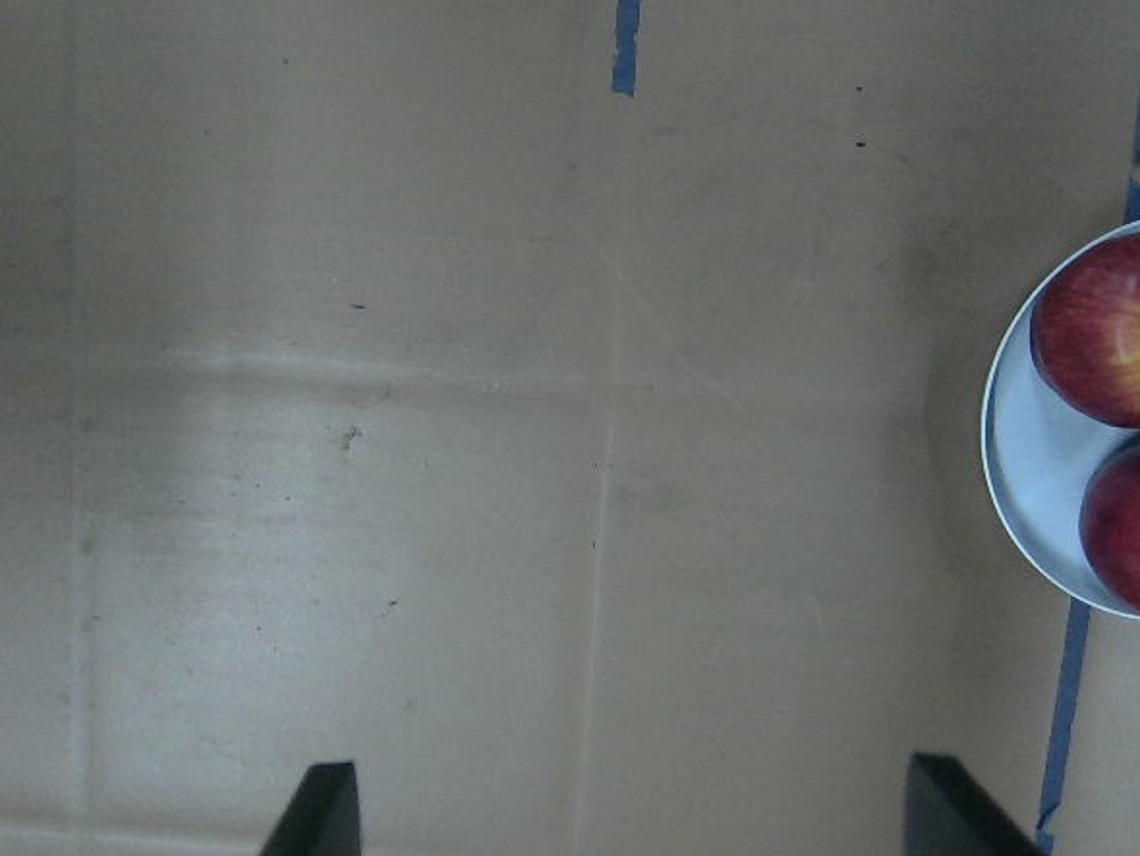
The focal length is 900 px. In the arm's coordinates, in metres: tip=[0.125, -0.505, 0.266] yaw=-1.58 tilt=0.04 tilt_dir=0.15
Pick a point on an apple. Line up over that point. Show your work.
Apple: pixel (1104, 315)
Where the gripper would land: (595, 546)
Error right in the image ~ 0.197 m
Error up in the image ~ 0.098 m
Image right, in the arm's axes = (cos(yaw), sin(yaw)) = (cos(-1.58), sin(-1.58)) = (-0.009, -1.000)
Image up, in the arm's axes = (-sin(yaw), cos(yaw)) = (1.000, -0.009)
Move = error right * image right + error up * image up = 0.197 * (-0.009, -1.000) + 0.098 * (1.000, -0.009) = (0.096, -0.198) m
Goal = tip + move = (0.125, -0.505) + (0.096, -0.198) = (0.221, -0.703) m
Length of the move = sqrt(0.096**2 + (-0.198)**2) = 0.220 m
Lined up before moving (within 0.02 m)? 0.220 >= 0.02, so no
